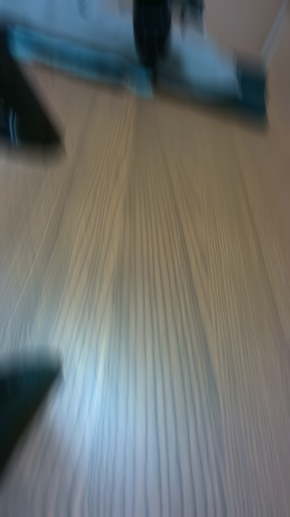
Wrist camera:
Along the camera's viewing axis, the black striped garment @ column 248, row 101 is fifty-nine centimetres out.
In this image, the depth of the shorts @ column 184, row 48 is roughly fifty-eight centimetres.
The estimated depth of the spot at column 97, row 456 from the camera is twenty-two centimetres.
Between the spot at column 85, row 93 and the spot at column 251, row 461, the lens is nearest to the spot at column 251, row 461.
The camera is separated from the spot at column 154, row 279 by thirty-two centimetres.
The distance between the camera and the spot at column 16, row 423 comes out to six centimetres.
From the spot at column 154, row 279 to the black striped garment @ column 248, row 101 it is fifty-two centimetres.
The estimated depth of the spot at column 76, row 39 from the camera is fifty-three centimetres.
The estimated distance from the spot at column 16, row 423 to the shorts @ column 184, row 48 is seventy-three centimetres.
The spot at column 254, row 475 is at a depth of twenty-four centimetres.
